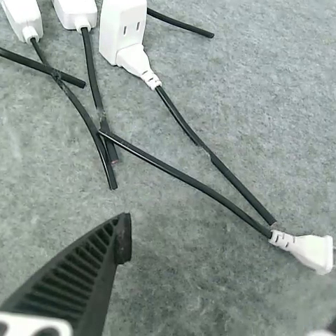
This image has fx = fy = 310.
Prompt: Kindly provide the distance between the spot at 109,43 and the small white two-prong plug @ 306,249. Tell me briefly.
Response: ~197mm

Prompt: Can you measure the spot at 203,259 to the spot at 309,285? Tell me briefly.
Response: Straight line: 71mm.

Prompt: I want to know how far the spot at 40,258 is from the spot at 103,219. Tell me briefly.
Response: Around 40mm, point to point.

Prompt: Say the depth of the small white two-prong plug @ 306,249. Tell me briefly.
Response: Close to 204mm.

